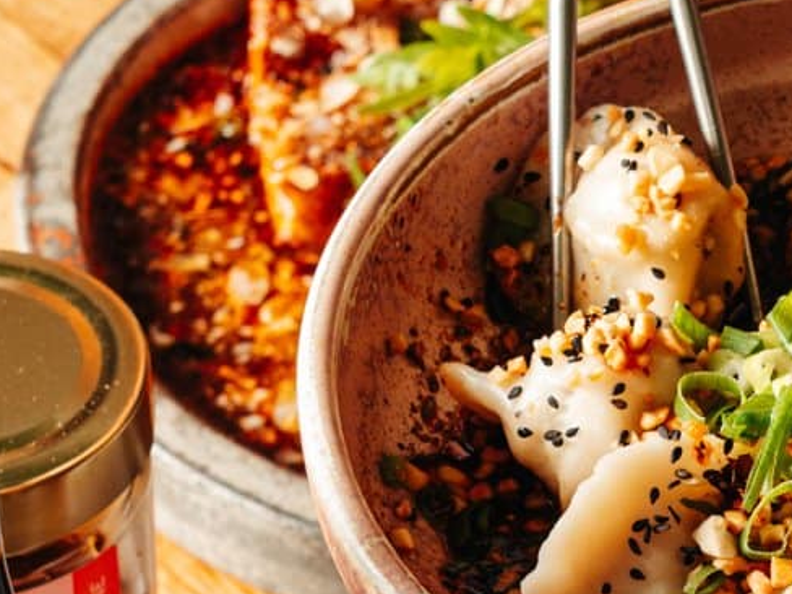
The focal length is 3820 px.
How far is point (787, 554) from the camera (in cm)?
63.4
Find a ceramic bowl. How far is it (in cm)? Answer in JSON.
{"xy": [176, 20], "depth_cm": 90.2}
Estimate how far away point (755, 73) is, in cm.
73.2
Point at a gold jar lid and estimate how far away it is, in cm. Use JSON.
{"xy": [60, 395], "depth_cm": 68.7}
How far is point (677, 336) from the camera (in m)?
0.669
